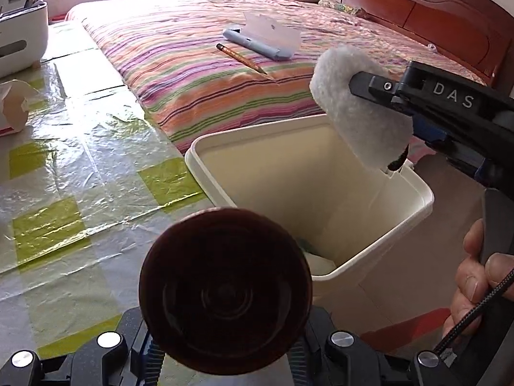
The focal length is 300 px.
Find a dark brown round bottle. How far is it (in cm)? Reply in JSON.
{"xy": [225, 296], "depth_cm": 9.0}
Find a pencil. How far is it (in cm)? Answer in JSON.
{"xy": [242, 58], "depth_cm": 44.9}
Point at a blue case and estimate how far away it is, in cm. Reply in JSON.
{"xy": [265, 48], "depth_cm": 47.2}
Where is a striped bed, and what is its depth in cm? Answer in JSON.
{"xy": [222, 89], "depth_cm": 38.7}
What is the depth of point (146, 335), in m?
0.083
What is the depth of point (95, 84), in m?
0.369
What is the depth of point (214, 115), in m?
0.381
